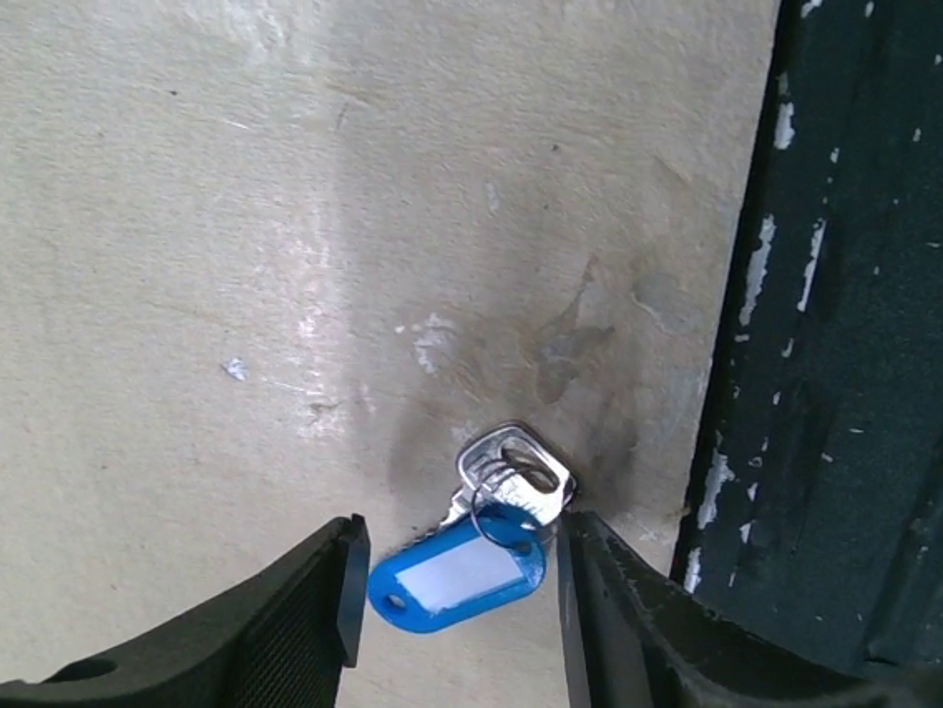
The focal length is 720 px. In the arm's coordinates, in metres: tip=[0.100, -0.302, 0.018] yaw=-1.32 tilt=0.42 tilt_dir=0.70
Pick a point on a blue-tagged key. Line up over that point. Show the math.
Blue-tagged key: at (470, 565)
Where the gripper would land: (474, 499)
Gap right in the image ~ 0.000 m
Gap up in the image ~ -0.016 m
Image right, in the arm's axes = (cos(yaw), sin(yaw)) = (cos(-1.32), sin(-1.32)) = (0.248, -0.969)
Image up, in the arm's axes = (-sin(yaw), cos(yaw)) = (0.969, 0.248)
Move = gap right * image right + gap up * image up = 0.000 * (0.248, -0.969) + (-0.016) * (0.969, 0.248) = (-0.016, -0.004) m
New position = tip + move = (0.100, -0.302) + (-0.016, -0.004) = (0.084, -0.306) m
Length of the move = sqrt((-0.016)**2 + (-0.004)**2) = 0.016 m
Lined up before the move (within 0.02 m)? 0.016 < 0.02, so yes
